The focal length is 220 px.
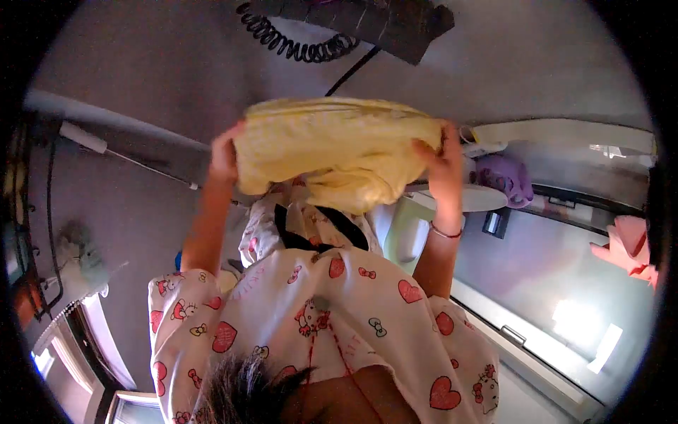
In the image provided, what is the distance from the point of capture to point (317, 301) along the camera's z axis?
0.244 m

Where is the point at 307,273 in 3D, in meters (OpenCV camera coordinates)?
(-0.031, 0.066, 0.243)

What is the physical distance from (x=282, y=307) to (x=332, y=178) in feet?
0.911

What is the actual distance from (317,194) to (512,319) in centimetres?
157.0

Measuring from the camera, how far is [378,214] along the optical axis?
47.81 inches

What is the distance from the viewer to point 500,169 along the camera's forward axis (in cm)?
71.3

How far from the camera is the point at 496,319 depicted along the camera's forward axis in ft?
3.607

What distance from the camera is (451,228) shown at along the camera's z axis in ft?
0.902

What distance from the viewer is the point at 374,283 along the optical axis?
241mm

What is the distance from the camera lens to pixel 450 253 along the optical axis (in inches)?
11.70

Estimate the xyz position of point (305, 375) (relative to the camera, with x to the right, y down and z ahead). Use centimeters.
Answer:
(-2.7, 14.6, 15.7)

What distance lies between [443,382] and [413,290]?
0.119 m

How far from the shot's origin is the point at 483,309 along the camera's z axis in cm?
127.1

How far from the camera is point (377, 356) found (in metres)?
0.163

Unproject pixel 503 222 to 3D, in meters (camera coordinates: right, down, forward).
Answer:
(1.002, 0.036, 0.997)

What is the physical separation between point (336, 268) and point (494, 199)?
87.3 cm
